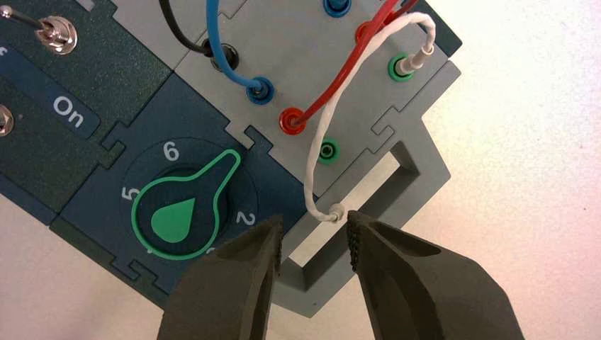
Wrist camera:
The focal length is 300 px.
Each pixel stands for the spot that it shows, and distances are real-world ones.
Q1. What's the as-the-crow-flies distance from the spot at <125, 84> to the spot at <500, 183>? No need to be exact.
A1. 29 centimetres

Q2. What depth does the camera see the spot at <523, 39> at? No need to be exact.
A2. 24 centimetres

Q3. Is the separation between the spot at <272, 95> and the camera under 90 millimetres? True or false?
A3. false

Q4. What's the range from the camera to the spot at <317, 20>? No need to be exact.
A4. 15 centimetres

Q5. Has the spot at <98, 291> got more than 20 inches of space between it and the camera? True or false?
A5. false

